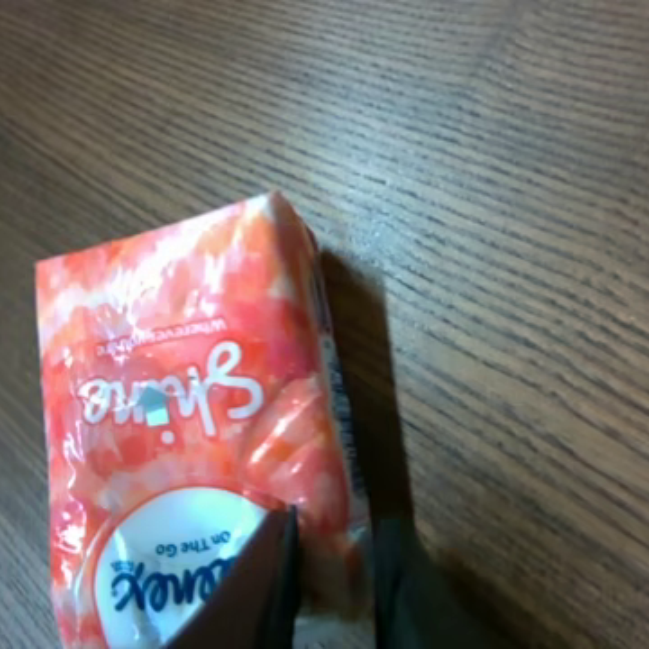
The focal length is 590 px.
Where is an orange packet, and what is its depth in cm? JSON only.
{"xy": [195, 408], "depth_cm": 9.8}
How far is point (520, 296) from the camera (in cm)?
10.8
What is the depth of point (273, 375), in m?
0.096
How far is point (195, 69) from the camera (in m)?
0.160
